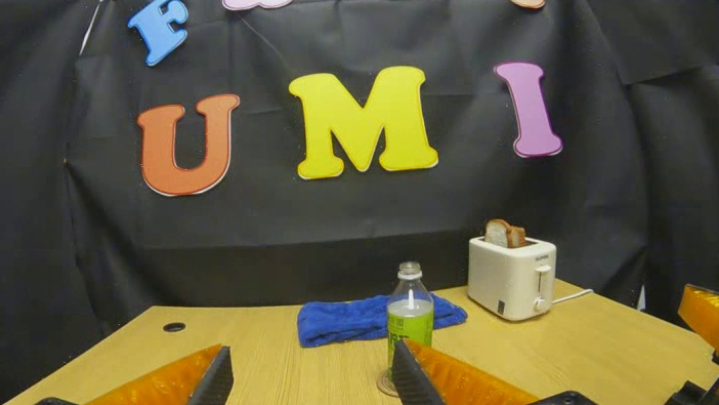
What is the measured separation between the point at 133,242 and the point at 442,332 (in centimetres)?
76.7

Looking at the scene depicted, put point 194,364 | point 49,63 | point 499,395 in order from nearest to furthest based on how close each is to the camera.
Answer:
point 499,395
point 194,364
point 49,63

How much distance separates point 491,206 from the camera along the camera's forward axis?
73.7 cm

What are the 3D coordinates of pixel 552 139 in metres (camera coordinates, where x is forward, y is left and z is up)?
(0.719, -0.499, 0.181)

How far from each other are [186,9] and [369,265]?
39.03 inches

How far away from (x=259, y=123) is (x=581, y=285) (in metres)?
0.988

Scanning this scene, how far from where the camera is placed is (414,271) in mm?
358

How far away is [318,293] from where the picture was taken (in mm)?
732

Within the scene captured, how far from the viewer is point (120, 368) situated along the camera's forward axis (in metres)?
0.369

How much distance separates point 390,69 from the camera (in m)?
0.737

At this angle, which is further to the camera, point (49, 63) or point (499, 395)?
point (49, 63)

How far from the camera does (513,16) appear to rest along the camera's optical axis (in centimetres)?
74.6

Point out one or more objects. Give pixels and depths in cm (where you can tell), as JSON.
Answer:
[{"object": "small round coaster", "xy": [384, 383]}, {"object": "white toaster", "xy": [511, 277], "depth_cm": 52.0}, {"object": "blue towel", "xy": [360, 318], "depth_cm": 58.5}]

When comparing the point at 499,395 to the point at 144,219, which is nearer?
the point at 499,395

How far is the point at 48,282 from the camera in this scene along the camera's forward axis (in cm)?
53.3

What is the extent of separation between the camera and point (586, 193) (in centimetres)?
72.9

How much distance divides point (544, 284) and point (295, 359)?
45.4 cm

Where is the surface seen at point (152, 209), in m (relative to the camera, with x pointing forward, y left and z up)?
(0.706, 0.519, -0.017)
